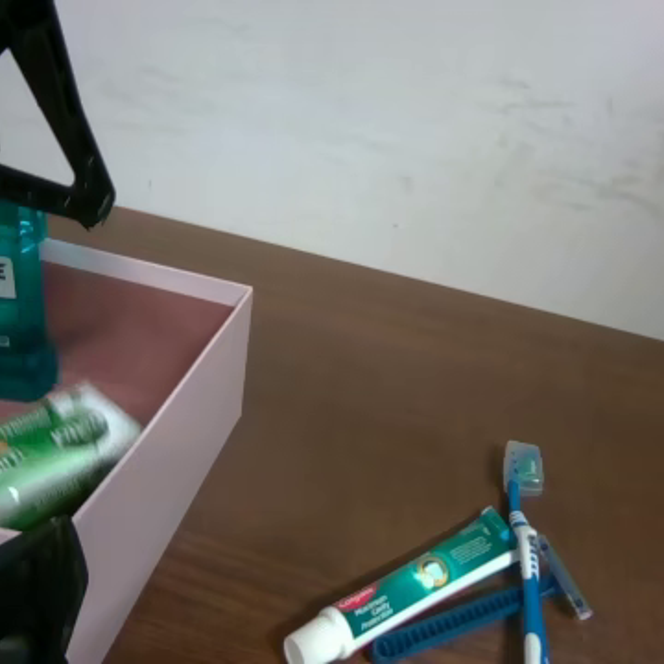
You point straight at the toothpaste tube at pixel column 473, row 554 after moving 51 mm right and 159 mm down.
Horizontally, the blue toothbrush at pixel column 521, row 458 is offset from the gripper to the right.
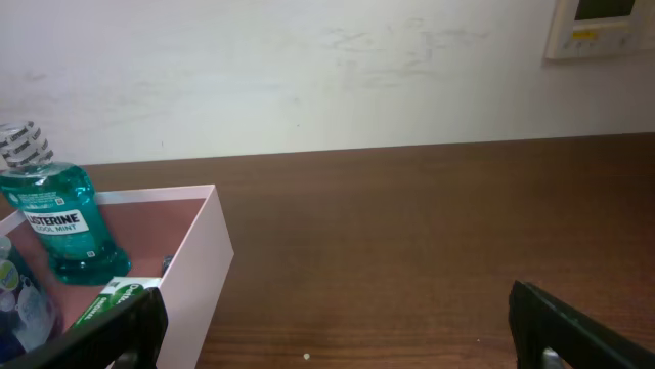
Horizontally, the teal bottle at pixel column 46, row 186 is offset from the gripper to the left.
